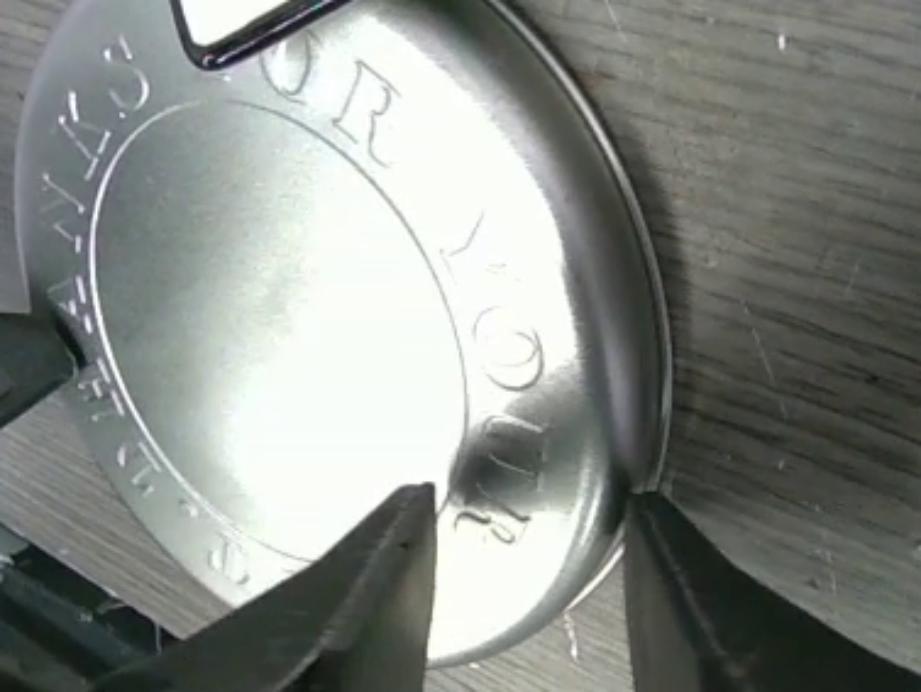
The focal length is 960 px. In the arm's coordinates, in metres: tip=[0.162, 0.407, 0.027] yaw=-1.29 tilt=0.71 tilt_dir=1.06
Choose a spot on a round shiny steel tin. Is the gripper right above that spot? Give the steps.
Round shiny steel tin: pixel (345, 267)
Where the gripper would land: (529, 508)
Gap right in the picture ~ -0.033 m
Gap up in the picture ~ 0.034 m
Picture right, in the arm's axes = (cos(yaw), sin(yaw)) = (cos(-1.29), sin(-1.29)) = (0.277, -0.961)
Picture up, in the arm's axes = (-sin(yaw), cos(yaw)) = (0.961, 0.277)
Move = gap right * picture right + gap up * picture up = -0.033 * (0.277, -0.961) + 0.034 * (0.961, 0.277) = (0.024, 0.041) m
Goal = tip + move = (0.162, 0.407) + (0.024, 0.041) = (0.186, 0.448) m
Distance to move = sqrt(0.024**2 + 0.041**2) = 0.048 m
Lined up (within 0.02 m)? 0.048 >= 0.02, so no
